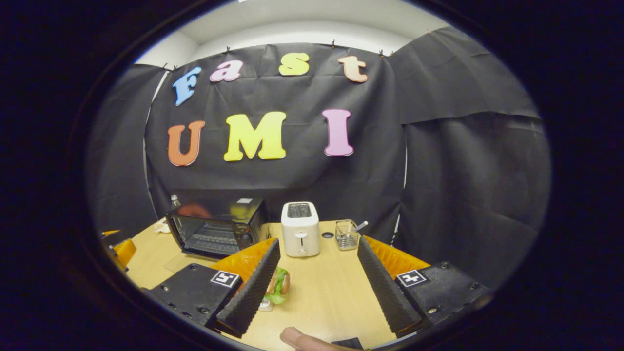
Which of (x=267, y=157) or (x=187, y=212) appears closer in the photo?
(x=187, y=212)

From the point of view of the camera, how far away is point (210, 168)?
772 millimetres

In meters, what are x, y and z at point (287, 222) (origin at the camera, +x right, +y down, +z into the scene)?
(-0.087, 0.162, 0.496)

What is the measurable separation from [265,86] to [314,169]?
2.133 feet

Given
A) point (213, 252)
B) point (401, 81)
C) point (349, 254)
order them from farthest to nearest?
point (401, 81)
point (349, 254)
point (213, 252)

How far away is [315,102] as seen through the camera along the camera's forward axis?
31.57 inches

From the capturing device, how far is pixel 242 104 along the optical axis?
2.480 ft

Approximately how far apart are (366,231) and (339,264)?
1.786 feet

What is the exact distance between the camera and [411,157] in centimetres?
79.0

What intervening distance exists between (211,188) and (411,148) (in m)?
1.215

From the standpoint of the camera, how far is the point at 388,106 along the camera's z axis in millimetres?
812

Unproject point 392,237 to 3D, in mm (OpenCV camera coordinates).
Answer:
(563, 475, 951)

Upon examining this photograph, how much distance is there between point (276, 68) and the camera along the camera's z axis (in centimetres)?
74.6

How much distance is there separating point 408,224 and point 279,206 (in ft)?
2.597

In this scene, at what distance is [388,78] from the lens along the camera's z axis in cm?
77.7

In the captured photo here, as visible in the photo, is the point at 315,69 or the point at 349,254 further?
the point at 315,69

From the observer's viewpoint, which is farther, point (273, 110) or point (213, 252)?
point (273, 110)

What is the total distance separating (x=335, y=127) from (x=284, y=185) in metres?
0.461

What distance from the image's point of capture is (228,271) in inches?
2.92

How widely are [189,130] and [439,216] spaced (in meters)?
1.505

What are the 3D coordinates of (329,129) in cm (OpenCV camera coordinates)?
(8.6, -30.5, 82.3)

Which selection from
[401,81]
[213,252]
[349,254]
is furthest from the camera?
[401,81]

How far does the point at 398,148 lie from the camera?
0.850 meters
